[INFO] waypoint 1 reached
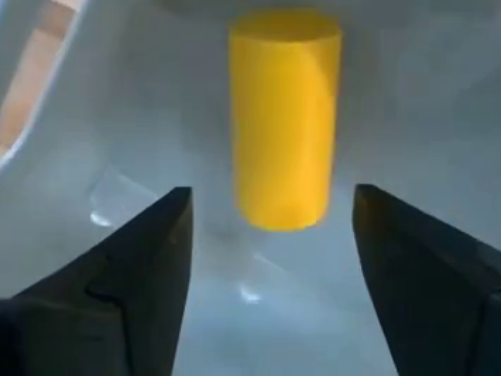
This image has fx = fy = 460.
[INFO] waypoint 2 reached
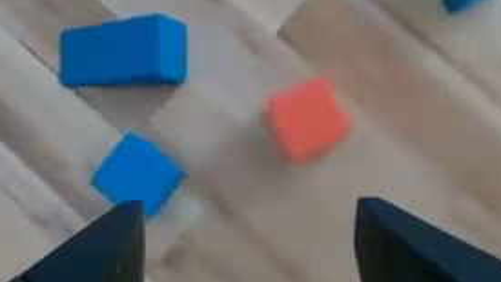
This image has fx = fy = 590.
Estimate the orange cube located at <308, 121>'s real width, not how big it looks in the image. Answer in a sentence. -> To grasp the orange cube located at <308, 121>, the gripper must open about 3.3 cm.
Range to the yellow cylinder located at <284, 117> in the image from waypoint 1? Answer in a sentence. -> The yellow cylinder located at <284, 117> in the image from waypoint 1 is at a depth of 12.6 cm.
